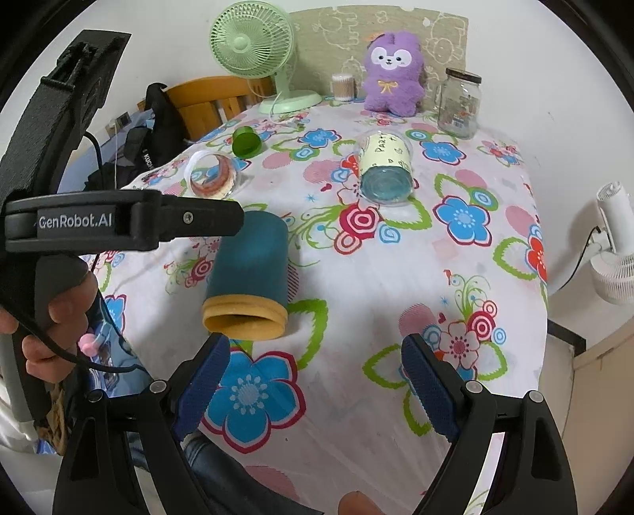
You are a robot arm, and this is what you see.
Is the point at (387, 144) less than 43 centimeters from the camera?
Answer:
Yep.
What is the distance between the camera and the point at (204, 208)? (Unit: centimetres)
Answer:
10.2
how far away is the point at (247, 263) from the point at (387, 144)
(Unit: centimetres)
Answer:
20.0
